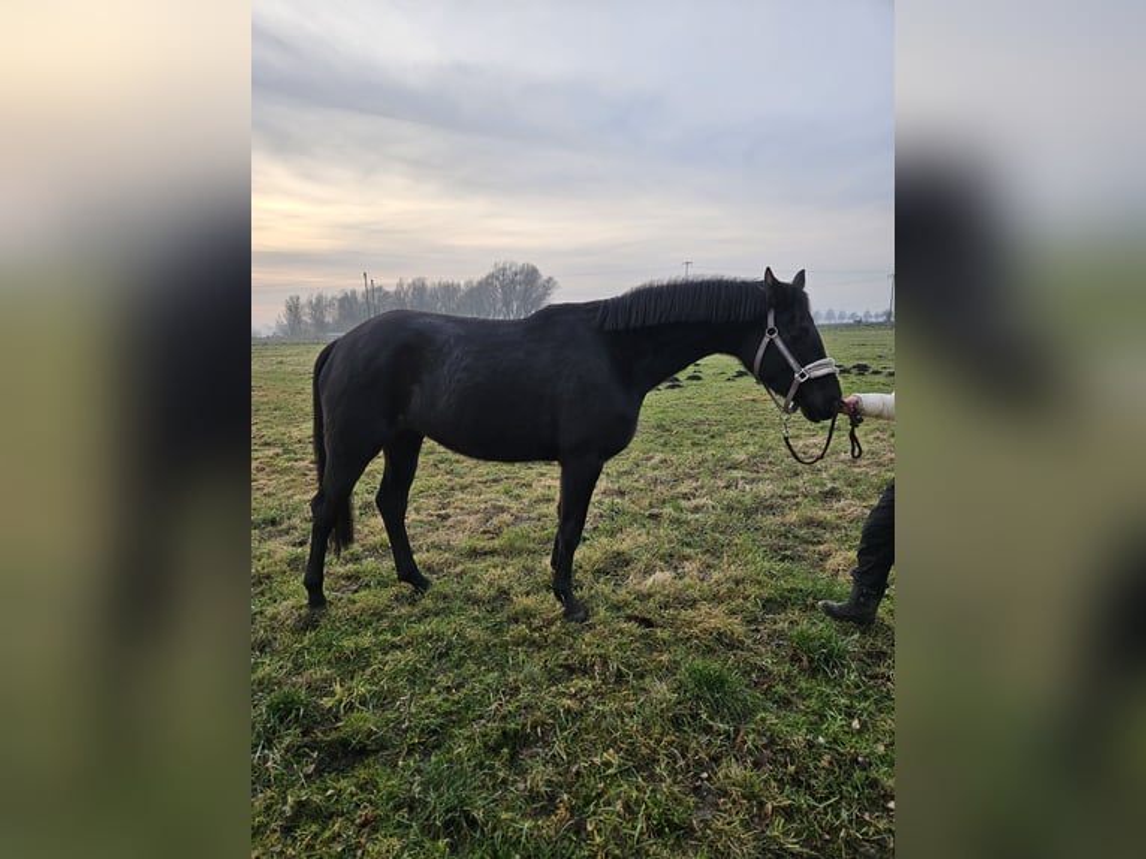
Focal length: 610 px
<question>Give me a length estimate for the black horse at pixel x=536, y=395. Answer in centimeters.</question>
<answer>261.9cm or so.</answer>
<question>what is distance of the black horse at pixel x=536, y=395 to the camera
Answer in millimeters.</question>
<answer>It's roughly 3064mm from the lens.</answer>
